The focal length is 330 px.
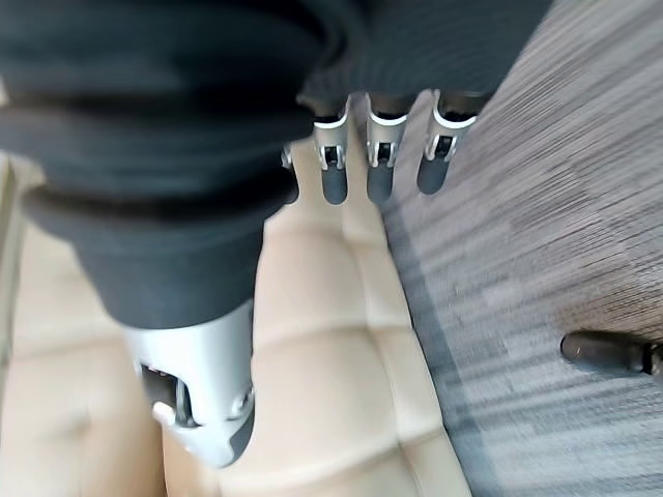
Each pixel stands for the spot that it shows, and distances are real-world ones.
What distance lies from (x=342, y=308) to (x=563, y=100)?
1.738 feet

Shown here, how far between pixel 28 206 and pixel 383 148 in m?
0.134

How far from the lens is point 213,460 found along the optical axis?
10.0 centimetres

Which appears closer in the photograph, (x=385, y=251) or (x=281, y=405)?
(x=281, y=405)

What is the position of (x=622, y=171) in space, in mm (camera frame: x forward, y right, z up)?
(503, 472, 144)

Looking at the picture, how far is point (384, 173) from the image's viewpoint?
16.9 cm

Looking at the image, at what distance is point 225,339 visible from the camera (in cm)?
6.5

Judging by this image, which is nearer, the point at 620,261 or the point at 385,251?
the point at 620,261

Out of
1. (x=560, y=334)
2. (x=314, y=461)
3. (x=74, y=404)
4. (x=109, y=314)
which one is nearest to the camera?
(x=109, y=314)

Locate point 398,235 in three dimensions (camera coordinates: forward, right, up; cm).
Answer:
(74.7, 18.7, 6.6)

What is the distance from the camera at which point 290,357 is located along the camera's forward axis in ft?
1.512

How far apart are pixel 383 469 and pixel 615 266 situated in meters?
0.460

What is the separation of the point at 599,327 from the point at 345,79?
2.041 ft

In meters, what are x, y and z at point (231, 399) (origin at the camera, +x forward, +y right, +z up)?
(0.077, -0.020, -0.032)

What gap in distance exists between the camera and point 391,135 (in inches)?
5.62

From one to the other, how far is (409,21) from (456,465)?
2.323ft

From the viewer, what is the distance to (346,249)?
689 mm

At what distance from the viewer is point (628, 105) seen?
0.507 m

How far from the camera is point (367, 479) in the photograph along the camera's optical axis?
43.7cm

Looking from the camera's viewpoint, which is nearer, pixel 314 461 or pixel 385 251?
pixel 314 461

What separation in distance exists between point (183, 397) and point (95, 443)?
88.5 cm

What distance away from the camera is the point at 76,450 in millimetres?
708

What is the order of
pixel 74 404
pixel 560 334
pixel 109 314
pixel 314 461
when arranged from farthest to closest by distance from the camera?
pixel 74 404
pixel 560 334
pixel 314 461
pixel 109 314
